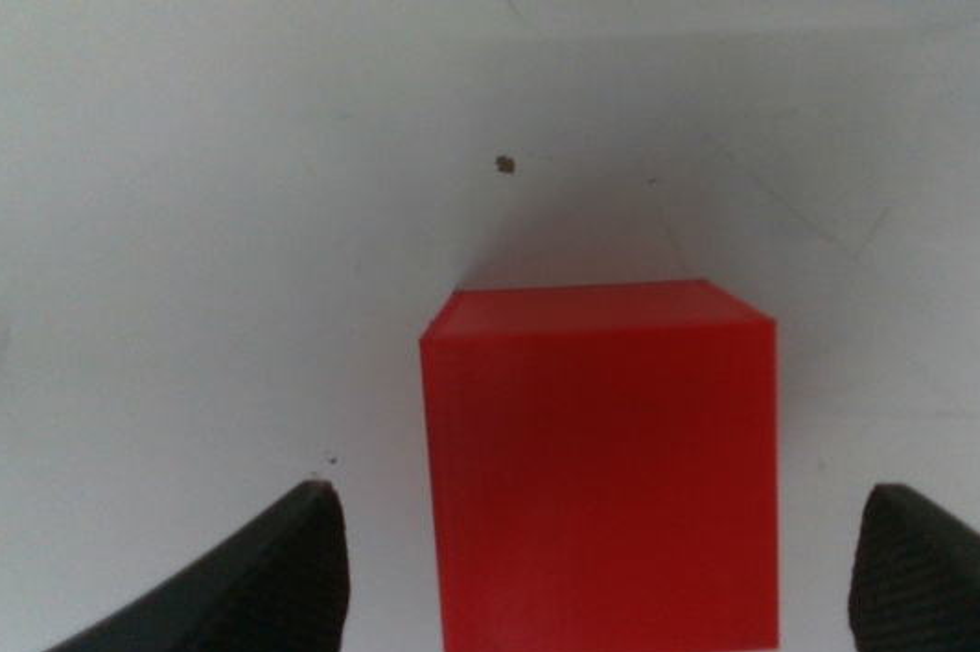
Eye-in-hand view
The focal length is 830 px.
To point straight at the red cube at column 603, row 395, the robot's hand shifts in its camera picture up.
